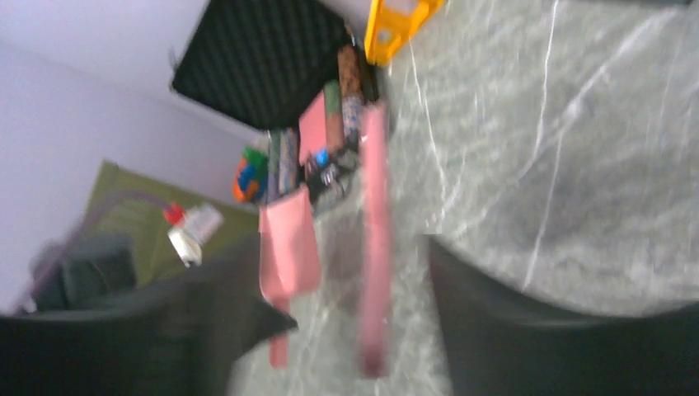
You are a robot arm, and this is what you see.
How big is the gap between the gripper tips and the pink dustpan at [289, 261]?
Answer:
271 mm.
